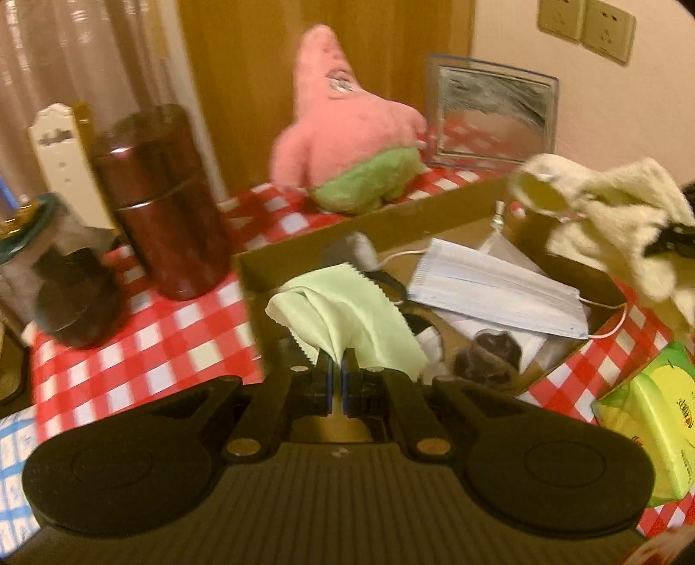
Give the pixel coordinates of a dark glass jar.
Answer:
(65, 287)

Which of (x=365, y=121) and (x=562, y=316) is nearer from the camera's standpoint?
(x=562, y=316)

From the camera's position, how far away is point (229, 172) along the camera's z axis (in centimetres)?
42.7

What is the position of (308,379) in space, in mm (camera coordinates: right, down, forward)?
(-10, 35, 106)

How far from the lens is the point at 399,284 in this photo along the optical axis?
28.1 centimetres

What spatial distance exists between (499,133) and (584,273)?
26.0cm

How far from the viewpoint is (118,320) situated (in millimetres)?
316

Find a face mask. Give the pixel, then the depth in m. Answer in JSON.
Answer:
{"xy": [500, 291], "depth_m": 0.280}

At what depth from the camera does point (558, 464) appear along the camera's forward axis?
0.148 ft

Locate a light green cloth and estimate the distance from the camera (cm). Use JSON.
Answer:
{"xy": [348, 309], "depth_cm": 15.4}

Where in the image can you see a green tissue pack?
(652, 417)

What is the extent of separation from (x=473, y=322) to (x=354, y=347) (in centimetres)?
17.2

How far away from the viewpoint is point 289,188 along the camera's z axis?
0.348 m

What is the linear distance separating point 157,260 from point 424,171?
0.382 meters

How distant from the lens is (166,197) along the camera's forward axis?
254mm

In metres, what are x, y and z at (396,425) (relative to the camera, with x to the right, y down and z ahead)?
(0.014, 0.036, 0.071)

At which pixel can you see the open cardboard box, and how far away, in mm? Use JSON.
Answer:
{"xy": [304, 248], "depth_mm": 312}

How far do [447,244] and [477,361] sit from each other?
14.2 cm

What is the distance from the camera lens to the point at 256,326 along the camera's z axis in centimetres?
24.8

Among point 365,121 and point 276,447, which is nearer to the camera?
point 276,447

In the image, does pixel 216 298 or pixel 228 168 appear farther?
pixel 228 168

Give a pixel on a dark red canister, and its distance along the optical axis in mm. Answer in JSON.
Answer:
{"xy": [165, 200], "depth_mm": 255}

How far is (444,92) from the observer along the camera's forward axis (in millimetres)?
395
